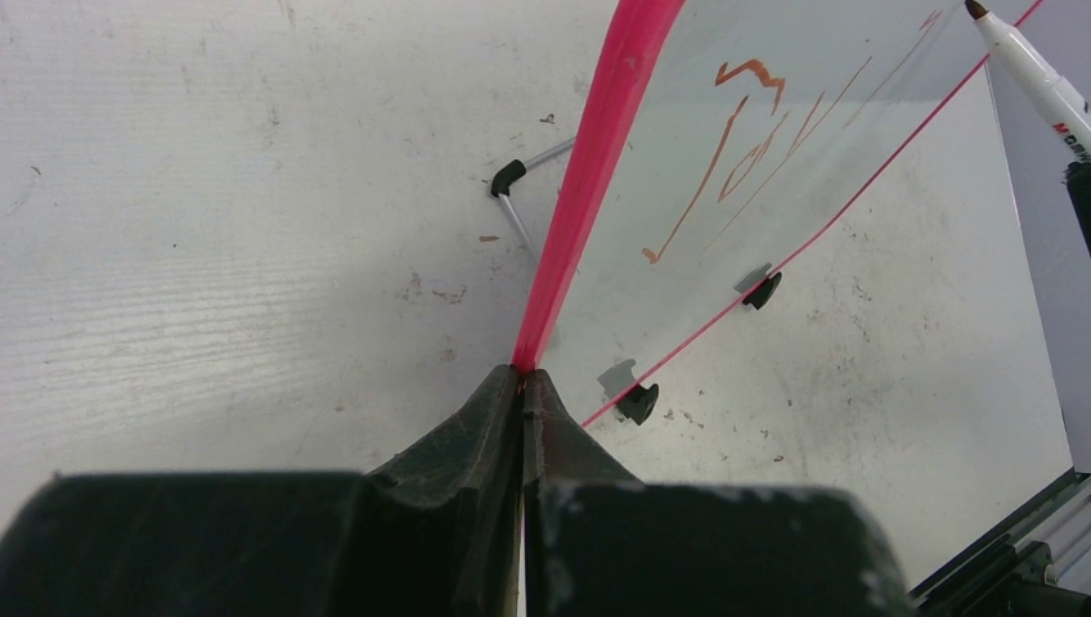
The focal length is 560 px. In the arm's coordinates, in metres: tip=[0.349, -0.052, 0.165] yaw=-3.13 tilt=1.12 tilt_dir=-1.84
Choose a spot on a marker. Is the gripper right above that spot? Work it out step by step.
Marker: pixel (1058, 103)
Going straight down, the gripper lands at: (380, 390)
Error right in the image ≈ 0.144 m
Error up in the image ≈ 0.084 m
Image right, in the arm's axes = (cos(yaw), sin(yaw)) = (cos(-3.13), sin(-3.13)) = (-1.000, -0.012)
Image up, in the arm's axes = (-sin(yaw), cos(yaw)) = (0.012, -1.000)
Move = error right × image right + error up × image up = 0.144 × (-1.000, -0.012) + 0.084 × (0.012, -1.000) = (-0.143, -0.086) m
Goal = tip + move = (0.349, -0.052) + (-0.143, -0.086) = (0.206, -0.138) m
Distance to move = √((-0.143)² + (-0.086)²) = 0.167 m
Lined up (within 0.02 m)? 0.167 ≥ 0.02, so no
